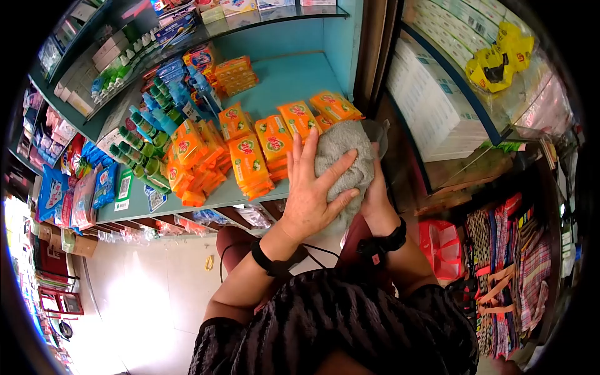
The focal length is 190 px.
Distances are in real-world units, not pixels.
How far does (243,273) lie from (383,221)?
257 mm

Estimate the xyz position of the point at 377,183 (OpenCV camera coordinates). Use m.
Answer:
(0.125, -0.014, 0.283)

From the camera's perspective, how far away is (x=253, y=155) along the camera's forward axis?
1.281 feet

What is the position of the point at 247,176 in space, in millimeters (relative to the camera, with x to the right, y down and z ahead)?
(-102, -32, 379)

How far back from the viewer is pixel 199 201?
1.476 feet

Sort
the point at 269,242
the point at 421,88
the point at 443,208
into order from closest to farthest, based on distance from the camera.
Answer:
the point at 269,242, the point at 421,88, the point at 443,208

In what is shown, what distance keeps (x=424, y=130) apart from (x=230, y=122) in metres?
0.491

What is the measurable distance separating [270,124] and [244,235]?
0.391 meters

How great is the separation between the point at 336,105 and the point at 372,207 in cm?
29.2

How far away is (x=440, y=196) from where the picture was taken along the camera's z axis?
25.72 inches

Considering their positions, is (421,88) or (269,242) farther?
(421,88)

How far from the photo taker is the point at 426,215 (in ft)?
3.187

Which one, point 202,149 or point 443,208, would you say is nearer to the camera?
point 202,149

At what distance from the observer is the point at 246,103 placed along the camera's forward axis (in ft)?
1.928

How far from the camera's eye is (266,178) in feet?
1.299

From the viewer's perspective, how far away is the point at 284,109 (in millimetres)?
434

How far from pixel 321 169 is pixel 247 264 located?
0.197 meters

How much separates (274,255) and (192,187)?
0.282 meters

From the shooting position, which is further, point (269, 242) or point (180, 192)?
point (180, 192)

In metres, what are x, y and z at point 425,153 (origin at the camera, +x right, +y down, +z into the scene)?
(0.333, -0.103, 0.413)

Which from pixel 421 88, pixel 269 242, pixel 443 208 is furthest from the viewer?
pixel 443 208

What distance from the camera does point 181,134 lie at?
14.53 inches

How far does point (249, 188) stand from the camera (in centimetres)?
40.9
